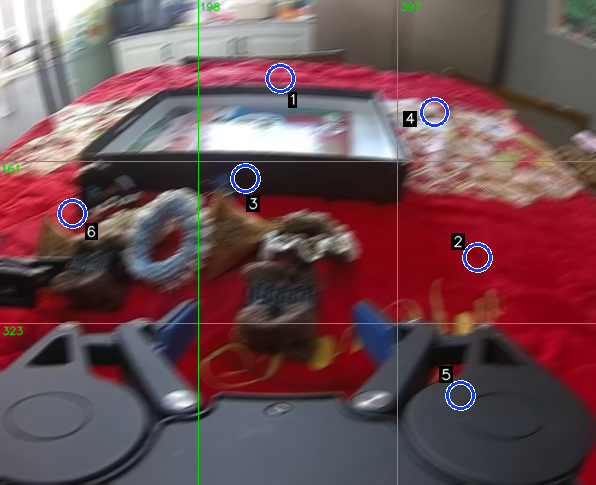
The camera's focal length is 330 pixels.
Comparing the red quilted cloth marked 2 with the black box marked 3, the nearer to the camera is the red quilted cloth.
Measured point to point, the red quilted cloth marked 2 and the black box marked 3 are 20 cm apart.
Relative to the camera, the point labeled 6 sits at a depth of 26 cm.
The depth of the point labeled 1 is 56 cm.
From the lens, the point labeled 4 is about 46 cm away.
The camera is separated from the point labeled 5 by 6 cm.
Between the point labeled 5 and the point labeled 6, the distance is 33 cm.
